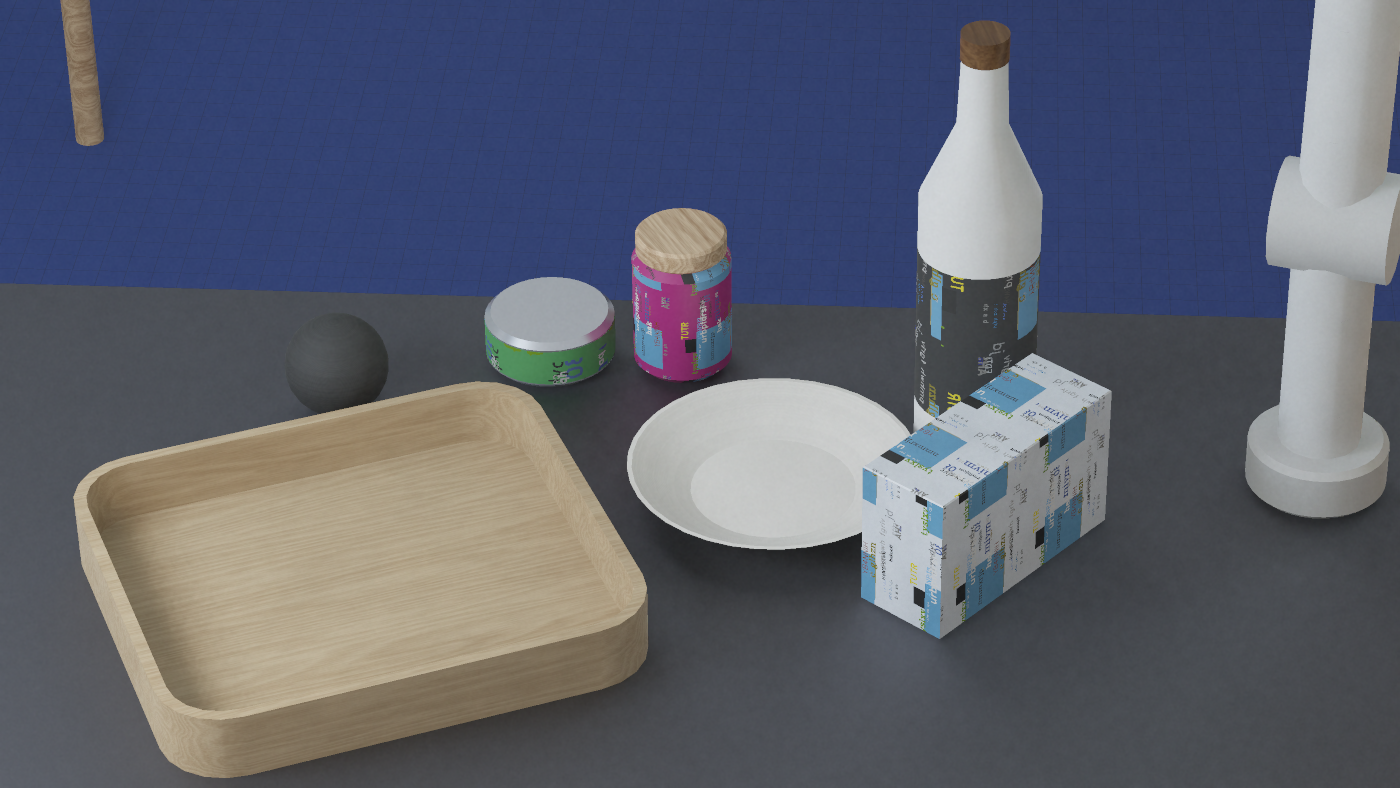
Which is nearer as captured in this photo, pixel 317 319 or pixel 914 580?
pixel 914 580

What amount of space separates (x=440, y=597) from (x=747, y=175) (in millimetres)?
1634

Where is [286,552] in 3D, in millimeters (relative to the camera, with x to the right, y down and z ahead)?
(-254, 97, 2624)

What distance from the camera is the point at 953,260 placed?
2595mm

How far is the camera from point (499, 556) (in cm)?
261.8

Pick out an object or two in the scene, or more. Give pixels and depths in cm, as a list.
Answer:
- jar (682,295): 272.8 cm
- can (550,331): 276.2 cm

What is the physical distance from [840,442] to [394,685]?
387mm

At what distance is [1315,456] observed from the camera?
2.636 metres

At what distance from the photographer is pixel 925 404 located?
105.18 inches

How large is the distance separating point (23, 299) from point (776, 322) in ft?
1.661

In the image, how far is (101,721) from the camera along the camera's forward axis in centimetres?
249.6

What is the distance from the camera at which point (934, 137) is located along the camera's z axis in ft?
13.859

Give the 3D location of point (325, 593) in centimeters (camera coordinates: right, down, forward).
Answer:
(-22.7, 12.1, 258.9)

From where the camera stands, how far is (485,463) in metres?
2.698

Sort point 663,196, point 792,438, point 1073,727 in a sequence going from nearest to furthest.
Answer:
1. point 1073,727
2. point 792,438
3. point 663,196

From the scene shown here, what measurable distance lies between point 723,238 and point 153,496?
39.9 centimetres

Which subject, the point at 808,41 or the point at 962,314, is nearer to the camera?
the point at 962,314

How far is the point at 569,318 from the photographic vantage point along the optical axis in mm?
2774
